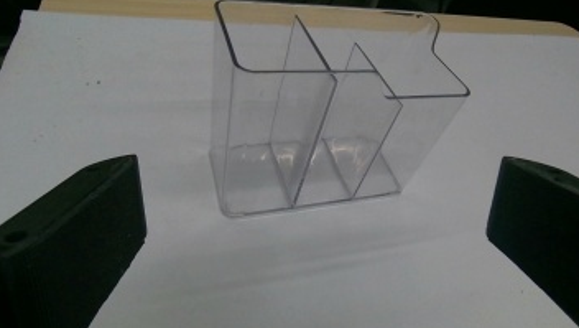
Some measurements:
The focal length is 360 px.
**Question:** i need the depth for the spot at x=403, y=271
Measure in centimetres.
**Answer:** Somewhere near 20.7 centimetres.

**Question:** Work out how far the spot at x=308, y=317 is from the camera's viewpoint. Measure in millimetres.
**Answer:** 179 millimetres.

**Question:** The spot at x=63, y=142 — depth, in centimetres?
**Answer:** The camera is 22.2 centimetres from the spot at x=63, y=142.

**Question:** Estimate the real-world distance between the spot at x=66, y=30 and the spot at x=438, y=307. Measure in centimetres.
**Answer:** Approximately 35.0 centimetres.

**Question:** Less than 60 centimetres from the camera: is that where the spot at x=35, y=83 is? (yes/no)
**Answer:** Yes

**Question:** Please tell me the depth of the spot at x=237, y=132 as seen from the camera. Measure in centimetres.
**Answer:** 16.2 centimetres from the camera.

